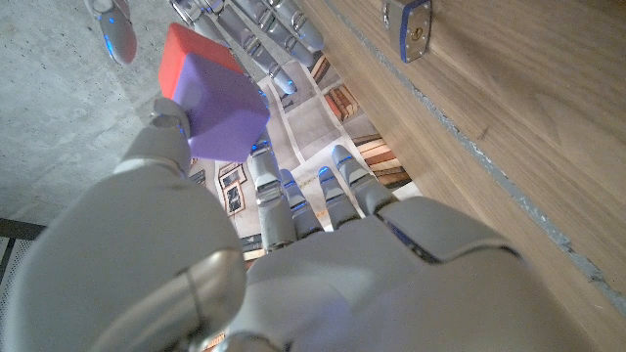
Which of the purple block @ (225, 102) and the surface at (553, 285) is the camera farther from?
surface at (553, 285)
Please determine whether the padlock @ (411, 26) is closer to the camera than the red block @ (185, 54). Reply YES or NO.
NO
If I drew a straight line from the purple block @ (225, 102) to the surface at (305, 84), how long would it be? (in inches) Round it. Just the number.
30
